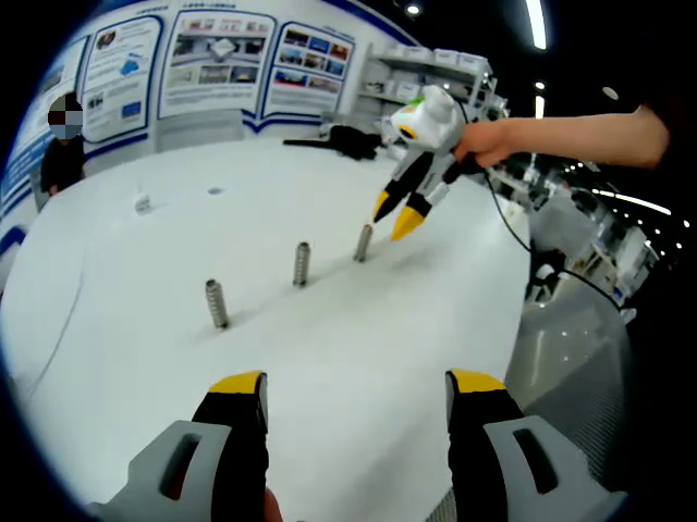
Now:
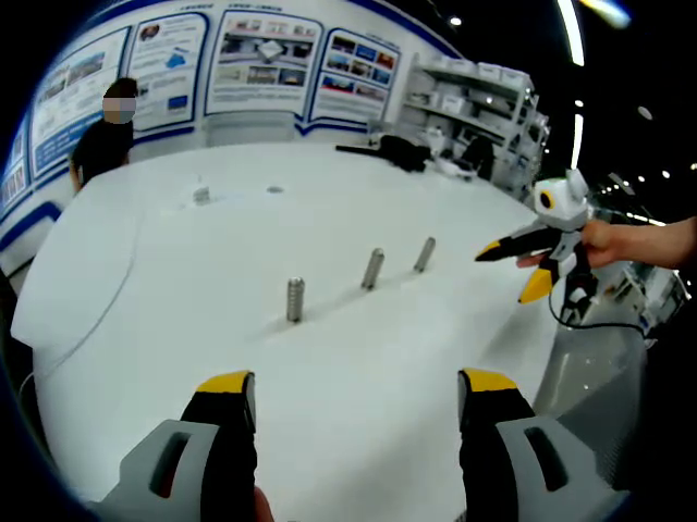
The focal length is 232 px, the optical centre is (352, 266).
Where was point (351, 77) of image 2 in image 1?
[304, 70]
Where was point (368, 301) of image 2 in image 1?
[300, 298]
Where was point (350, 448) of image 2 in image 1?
[285, 457]
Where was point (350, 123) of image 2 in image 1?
[303, 116]
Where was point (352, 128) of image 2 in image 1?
[305, 122]
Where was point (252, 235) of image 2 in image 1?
[188, 240]
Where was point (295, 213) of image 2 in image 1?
[232, 213]
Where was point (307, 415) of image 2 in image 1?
hidden
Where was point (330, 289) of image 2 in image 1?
[261, 289]
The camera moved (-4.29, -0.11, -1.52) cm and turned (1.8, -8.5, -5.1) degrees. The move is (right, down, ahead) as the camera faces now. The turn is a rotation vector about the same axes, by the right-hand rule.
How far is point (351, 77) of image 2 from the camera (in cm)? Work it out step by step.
In image 1: (304, 70)
Lens distortion: too large to triangulate
Depth by eye ≈ 178.2 cm
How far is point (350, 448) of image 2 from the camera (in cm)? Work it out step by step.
In image 1: (285, 457)
Lens distortion: too large to triangulate
Depth by eye ≈ 14.2 cm
